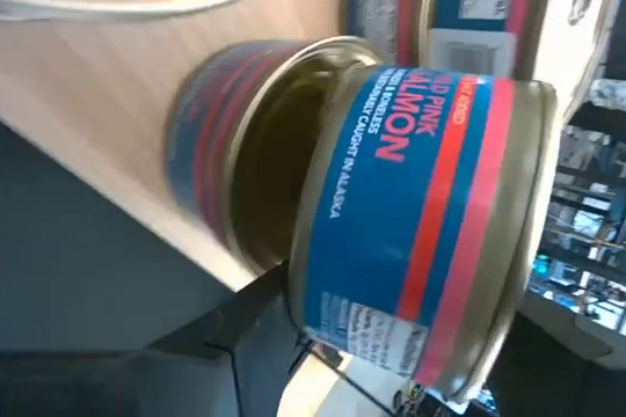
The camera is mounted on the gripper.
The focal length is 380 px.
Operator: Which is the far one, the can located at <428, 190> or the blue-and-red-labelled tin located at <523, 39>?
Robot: I think the blue-and-red-labelled tin.
